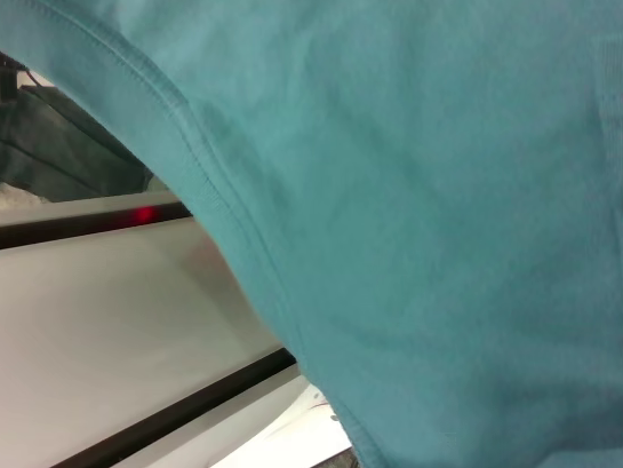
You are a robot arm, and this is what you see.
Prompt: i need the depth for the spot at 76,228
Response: Roughly 513 mm from the viewpoint.

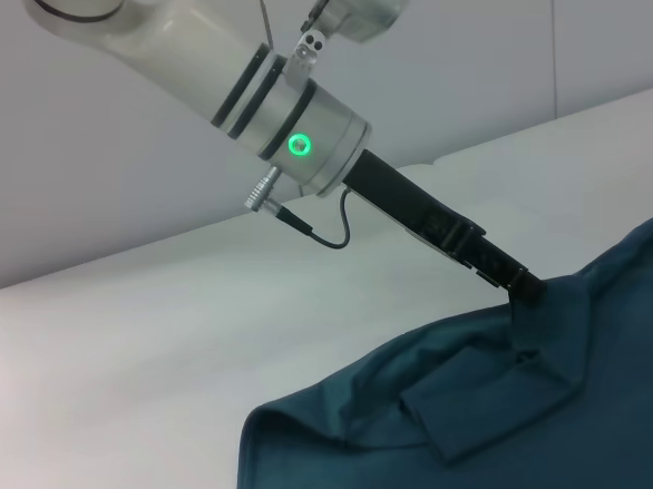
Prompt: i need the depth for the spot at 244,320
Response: Roughly 583 mm from the viewpoint.

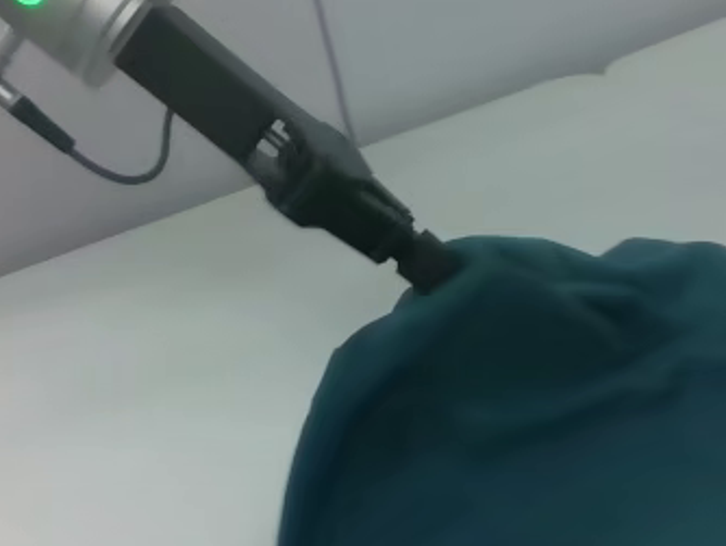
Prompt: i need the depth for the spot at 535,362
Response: Roughly 521 mm from the viewpoint.

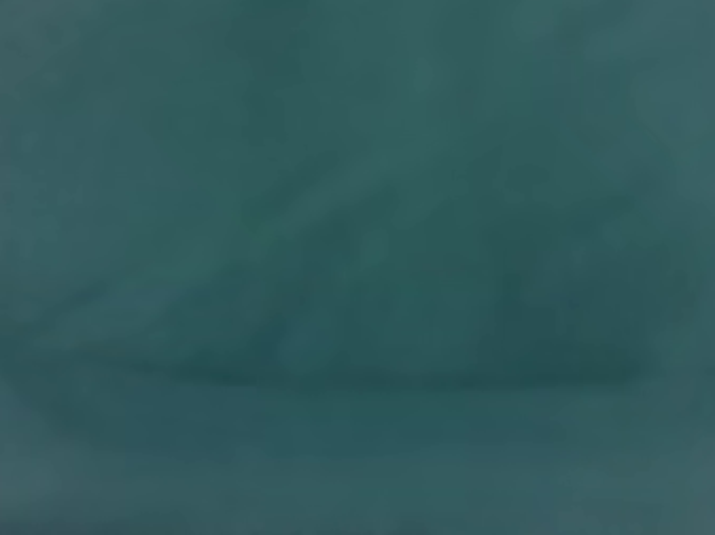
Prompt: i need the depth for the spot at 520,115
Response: Roughly 229 mm from the viewpoint.

